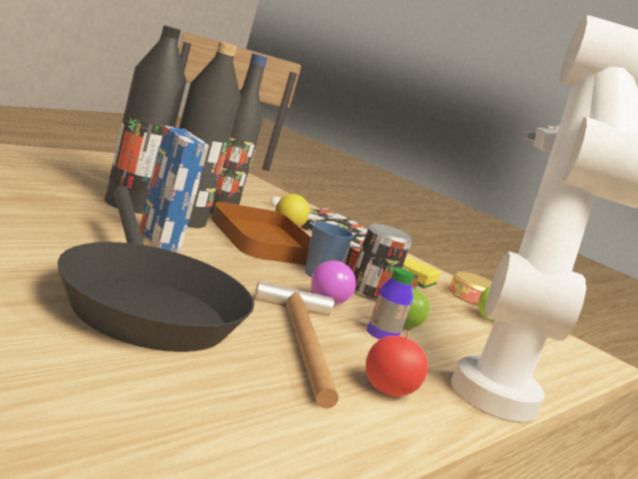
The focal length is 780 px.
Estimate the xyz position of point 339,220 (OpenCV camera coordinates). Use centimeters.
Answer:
(4.2, -4.0, 162.8)

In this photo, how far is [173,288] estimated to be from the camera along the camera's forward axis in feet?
3.393

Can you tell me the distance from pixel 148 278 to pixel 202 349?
0.596ft

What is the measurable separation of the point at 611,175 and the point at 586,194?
1.68 inches

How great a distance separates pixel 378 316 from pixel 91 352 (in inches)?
16.93

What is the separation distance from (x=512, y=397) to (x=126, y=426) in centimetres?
48.3

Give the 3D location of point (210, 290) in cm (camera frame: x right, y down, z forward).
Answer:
(-14.3, 6.8, 102.5)

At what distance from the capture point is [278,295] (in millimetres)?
1092

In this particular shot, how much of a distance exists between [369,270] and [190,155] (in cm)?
33.4

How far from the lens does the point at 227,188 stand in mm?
1441

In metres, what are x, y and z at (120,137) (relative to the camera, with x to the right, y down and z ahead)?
(-0.333, -0.171, 1.295)

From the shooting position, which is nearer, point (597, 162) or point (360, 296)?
point (597, 162)

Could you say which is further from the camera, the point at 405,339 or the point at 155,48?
the point at 155,48

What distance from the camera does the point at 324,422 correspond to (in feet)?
2.692

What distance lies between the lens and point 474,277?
1439 millimetres

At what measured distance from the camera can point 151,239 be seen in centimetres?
119.8

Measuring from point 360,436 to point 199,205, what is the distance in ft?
2.038

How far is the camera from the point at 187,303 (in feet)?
3.282

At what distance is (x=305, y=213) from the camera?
1496mm

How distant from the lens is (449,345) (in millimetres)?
1160
